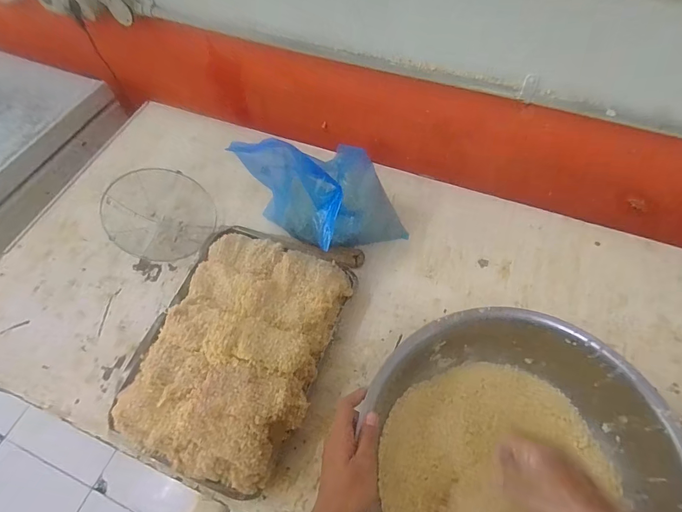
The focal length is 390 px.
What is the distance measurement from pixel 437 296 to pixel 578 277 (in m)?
0.254

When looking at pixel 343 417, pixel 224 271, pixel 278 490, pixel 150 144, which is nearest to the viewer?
pixel 343 417

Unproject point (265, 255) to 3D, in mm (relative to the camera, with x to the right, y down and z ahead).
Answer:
(-124, -1, 648)

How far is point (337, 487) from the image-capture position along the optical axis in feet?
1.321

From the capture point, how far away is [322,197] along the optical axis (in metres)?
0.621

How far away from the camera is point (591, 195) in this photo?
0.833 m

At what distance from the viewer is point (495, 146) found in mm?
857

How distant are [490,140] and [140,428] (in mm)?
842

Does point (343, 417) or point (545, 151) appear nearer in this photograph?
point (343, 417)

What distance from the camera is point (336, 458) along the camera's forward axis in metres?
0.419

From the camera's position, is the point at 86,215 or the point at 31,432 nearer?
the point at 86,215

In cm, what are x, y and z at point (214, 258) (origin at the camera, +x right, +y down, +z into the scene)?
(-21.3, 0.4, 66.5)

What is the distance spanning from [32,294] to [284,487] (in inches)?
23.06

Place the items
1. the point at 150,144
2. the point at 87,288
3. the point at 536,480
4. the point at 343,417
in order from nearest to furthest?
the point at 536,480
the point at 343,417
the point at 87,288
the point at 150,144

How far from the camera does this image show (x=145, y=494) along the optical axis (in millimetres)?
1469

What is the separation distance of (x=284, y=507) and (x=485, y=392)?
1.093 ft

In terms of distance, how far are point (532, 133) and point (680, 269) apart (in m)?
0.371

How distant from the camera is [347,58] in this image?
2.588 ft

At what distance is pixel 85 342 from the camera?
0.684 metres

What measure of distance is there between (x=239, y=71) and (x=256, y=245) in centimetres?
58.1

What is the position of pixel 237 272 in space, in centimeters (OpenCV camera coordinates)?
(-17.0, 2.7, 64.5)

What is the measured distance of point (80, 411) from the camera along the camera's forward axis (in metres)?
0.641

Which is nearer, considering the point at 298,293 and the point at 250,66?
the point at 298,293
